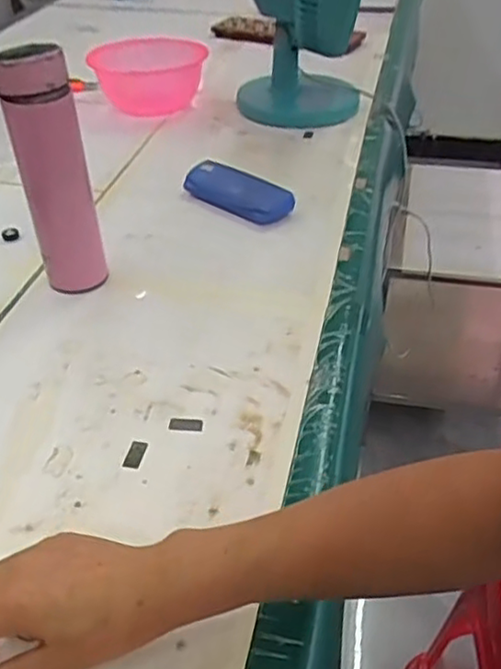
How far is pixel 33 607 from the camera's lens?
0.336 m

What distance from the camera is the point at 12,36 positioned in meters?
1.413

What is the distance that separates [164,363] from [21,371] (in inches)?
5.14

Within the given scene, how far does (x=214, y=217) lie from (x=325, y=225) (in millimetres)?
136

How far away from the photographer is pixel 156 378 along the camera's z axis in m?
0.592

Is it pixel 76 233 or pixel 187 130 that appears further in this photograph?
pixel 187 130

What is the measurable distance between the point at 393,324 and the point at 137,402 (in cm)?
103.4

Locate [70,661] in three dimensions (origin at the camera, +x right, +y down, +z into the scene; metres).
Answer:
(-0.099, 0.179, 0.343)

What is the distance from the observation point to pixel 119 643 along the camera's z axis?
1.134 ft

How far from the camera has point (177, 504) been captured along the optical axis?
480mm

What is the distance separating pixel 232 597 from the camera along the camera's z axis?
14.10 inches

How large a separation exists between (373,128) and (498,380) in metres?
0.838

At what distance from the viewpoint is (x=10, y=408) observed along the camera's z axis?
56.3 cm

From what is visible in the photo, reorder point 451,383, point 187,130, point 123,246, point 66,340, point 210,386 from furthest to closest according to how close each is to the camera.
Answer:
point 451,383 > point 187,130 > point 123,246 > point 66,340 > point 210,386

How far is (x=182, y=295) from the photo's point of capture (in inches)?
27.82

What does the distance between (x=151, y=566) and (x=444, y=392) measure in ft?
4.278

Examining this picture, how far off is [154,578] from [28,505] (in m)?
0.169

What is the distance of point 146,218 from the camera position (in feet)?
2.702

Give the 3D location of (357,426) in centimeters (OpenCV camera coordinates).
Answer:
(25.3, 22.0, 155.3)

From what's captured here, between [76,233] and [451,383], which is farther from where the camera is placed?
[451,383]

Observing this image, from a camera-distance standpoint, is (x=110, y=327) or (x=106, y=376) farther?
(x=110, y=327)

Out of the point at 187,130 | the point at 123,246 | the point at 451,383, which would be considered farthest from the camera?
the point at 451,383

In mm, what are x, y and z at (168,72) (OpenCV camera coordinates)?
(-132, -415, 1118)
